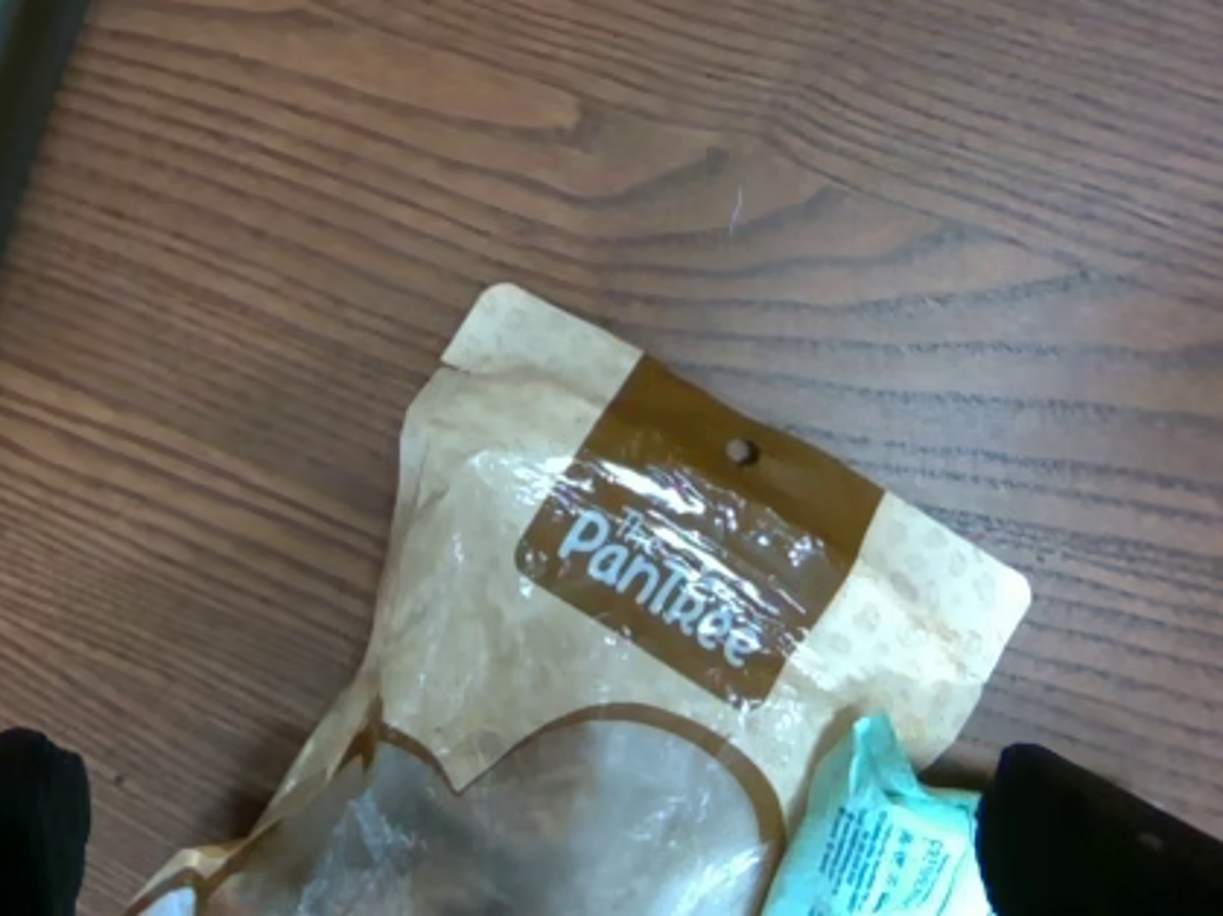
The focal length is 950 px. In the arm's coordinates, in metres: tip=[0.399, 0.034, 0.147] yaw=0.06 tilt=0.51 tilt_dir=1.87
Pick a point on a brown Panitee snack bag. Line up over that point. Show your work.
Brown Panitee snack bag: pixel (666, 599)
Going straight down, the gripper lands at: (589, 618)
Error right in the picture ≈ 0.018 m
Error up in the picture ≈ 0.005 m
Picture right, in the arm's axes = (cos(yaw), sin(yaw)) = (cos(0.06), sin(0.06)) = (0.998, 0.060)
Picture up, in the arm's axes = (-sin(yaw), cos(yaw)) = (-0.060, 0.998)
Move = error right × picture right + error up × picture up = 0.018 × (0.998, 0.060) + 0.005 × (-0.060, 0.998) = (0.018, 0.006) m
Goal = tip + move = (0.399, 0.034) + (0.018, 0.006) = (0.417, 0.040) m
Distance to move = √(0.018² + 0.006²) = 0.019 m
Lined up to begin with (within 0.02 m)? 0.019 < 0.02, so yes
